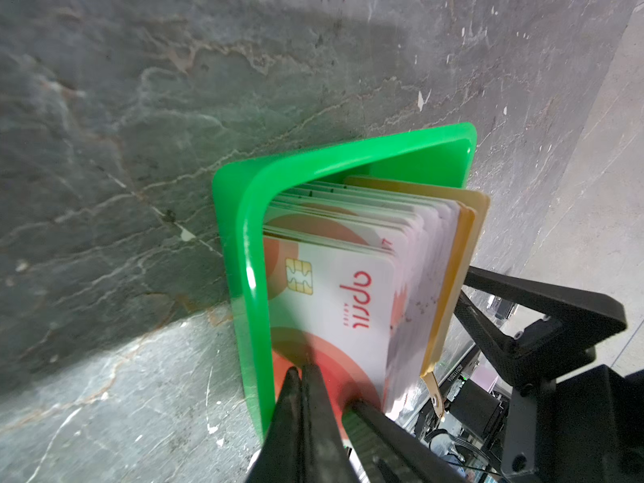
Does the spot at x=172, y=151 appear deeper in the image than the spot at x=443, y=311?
no

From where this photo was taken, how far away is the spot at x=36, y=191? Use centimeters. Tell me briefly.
Estimated at 5.6 centimetres.

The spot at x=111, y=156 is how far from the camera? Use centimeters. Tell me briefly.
6.3 centimetres from the camera.

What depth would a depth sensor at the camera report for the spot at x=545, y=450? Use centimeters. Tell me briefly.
The depth is 13.2 centimetres.

